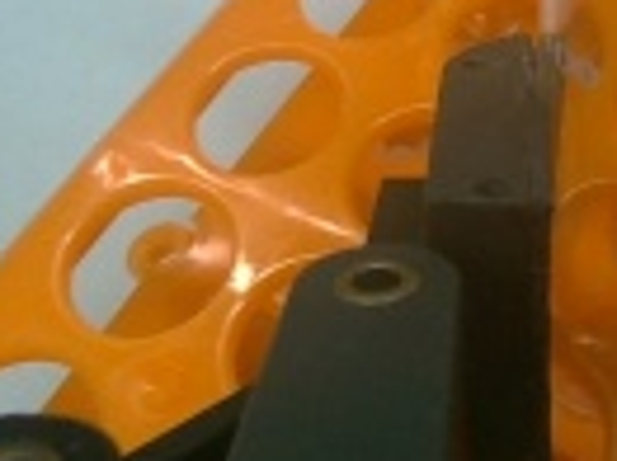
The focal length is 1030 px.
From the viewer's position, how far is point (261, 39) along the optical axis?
0.13 meters

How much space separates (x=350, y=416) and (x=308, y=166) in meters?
0.06

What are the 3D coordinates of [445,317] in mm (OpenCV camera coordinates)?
(9, 6, 70)

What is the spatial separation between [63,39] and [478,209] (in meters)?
0.15

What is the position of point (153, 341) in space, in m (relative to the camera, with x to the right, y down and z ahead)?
(-0.015, 0.011, 0.114)

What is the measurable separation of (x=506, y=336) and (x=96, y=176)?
0.209ft

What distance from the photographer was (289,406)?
65 mm

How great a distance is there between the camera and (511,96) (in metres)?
0.09

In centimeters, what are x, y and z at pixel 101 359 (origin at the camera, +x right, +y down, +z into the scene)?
(-2.0, 1.3, 11.4)

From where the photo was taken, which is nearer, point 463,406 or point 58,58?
point 463,406

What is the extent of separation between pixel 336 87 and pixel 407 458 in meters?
0.07

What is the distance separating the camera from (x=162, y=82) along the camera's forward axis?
5.22 inches

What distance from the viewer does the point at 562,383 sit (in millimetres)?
89

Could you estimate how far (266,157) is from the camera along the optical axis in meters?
0.13

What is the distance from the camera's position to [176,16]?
208mm

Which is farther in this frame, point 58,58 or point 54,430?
point 58,58

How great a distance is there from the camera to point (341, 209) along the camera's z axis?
11.7 centimetres

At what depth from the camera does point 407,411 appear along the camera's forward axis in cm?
6.2
